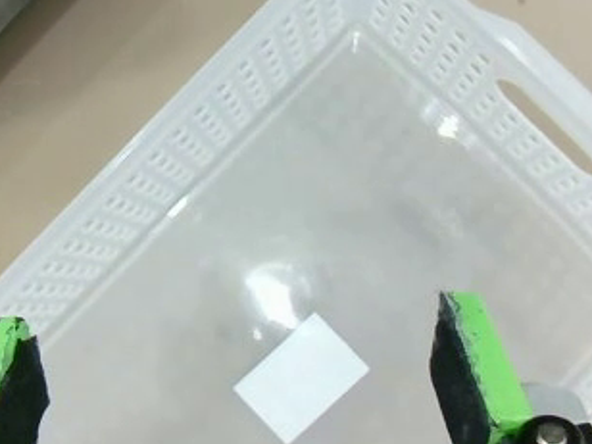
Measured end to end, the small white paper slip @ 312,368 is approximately 0.051 m.
